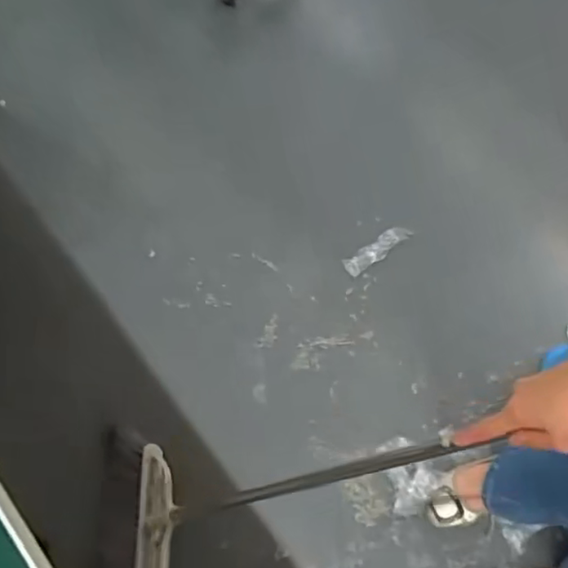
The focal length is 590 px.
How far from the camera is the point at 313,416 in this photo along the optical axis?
1.117 m

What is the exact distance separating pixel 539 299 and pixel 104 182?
117.9 cm

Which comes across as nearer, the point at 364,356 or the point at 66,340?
the point at 364,356

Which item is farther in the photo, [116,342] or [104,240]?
[116,342]

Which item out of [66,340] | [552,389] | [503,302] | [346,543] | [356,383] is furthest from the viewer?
[66,340]

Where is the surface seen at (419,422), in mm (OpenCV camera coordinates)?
(256, 260, 1102)

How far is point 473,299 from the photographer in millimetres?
1353

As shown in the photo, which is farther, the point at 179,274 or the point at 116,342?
the point at 116,342

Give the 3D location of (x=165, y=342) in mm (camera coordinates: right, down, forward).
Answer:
(-236, 116, 1164)

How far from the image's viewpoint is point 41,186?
1.543 m

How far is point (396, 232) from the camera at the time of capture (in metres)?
1.225

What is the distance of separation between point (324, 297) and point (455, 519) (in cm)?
47.3

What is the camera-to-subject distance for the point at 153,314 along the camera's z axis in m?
1.175

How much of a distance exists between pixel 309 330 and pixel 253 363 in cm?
13.0

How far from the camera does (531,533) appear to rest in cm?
101.6

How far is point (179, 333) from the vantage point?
1172 mm

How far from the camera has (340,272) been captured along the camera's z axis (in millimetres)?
1210

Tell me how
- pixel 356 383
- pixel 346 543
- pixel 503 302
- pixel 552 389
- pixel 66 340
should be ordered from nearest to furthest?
1. pixel 552 389
2. pixel 346 543
3. pixel 356 383
4. pixel 503 302
5. pixel 66 340

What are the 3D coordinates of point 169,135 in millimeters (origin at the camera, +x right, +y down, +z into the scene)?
(-333, -433, 1701)

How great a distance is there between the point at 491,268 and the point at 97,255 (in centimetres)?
86.3

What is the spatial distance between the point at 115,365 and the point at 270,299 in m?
0.624

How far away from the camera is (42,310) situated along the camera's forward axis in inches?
58.38

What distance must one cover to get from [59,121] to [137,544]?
3.417 feet
